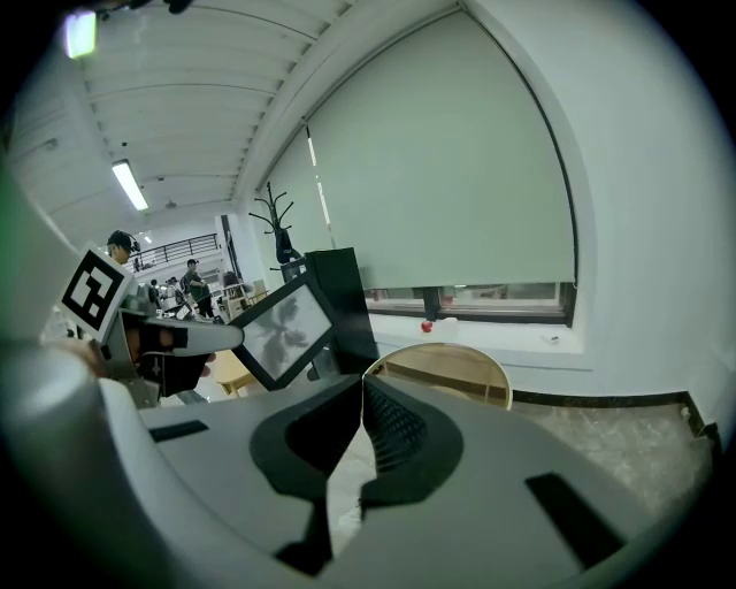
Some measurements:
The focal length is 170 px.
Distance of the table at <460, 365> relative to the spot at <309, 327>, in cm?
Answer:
about 85.1 cm
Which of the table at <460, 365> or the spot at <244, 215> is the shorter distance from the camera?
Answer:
the table at <460, 365>
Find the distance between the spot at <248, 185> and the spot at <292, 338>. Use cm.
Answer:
about 340.7 cm
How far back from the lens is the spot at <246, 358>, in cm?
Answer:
about 18.6 cm
